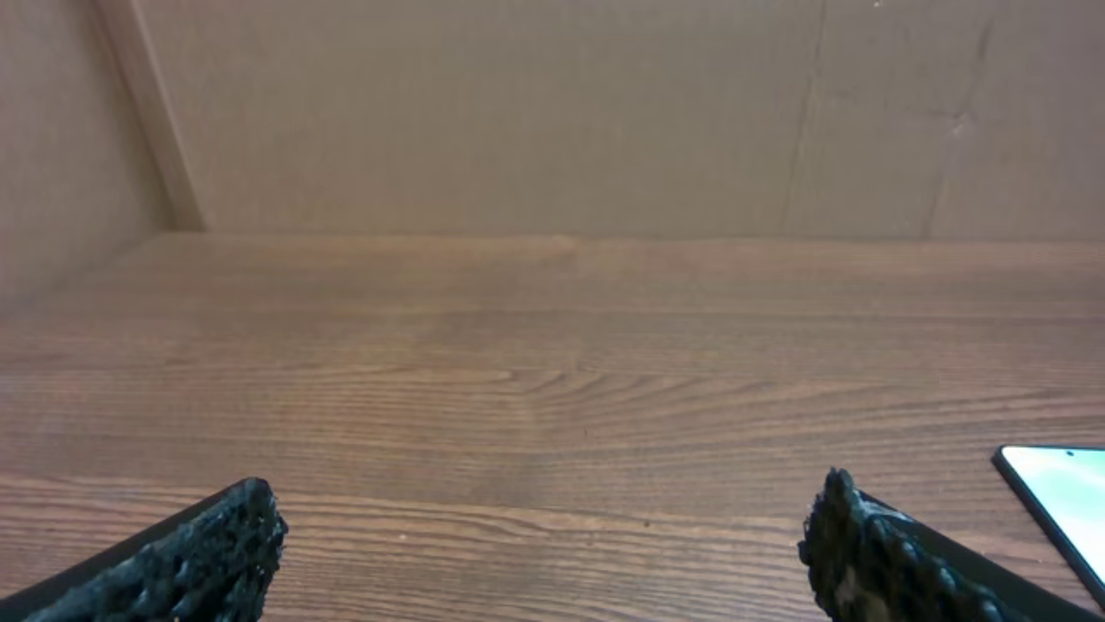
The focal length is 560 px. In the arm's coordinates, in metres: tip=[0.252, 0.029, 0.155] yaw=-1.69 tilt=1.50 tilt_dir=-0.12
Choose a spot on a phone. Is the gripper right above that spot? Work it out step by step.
Phone: at (1054, 474)
Spot straight below the gripper: below the image
Gap right in the image ≈ 0.271 m
Gap up in the image ≈ 0.153 m
Image right, in the arm's axes = (cos(yaw), sin(yaw)) = (cos(-1.69), sin(-1.69)) = (-0.119, -0.993)
Image up, in the arm's axes = (-sin(yaw), cos(yaw)) = (0.993, -0.119)
Move = gap right × image right + gap up × image up = 0.271 × (-0.119, -0.993) + 0.153 × (0.993, -0.119) = (0.120, -0.287) m
Target = tip + move = (0.252, 0.029) + (0.120, -0.287) = (0.372, -0.258) m
Distance to move = √(0.120² + (-0.287)²) = 0.311 m
Lined up (within 0.02 m)? 0.311 ≥ 0.02, so no
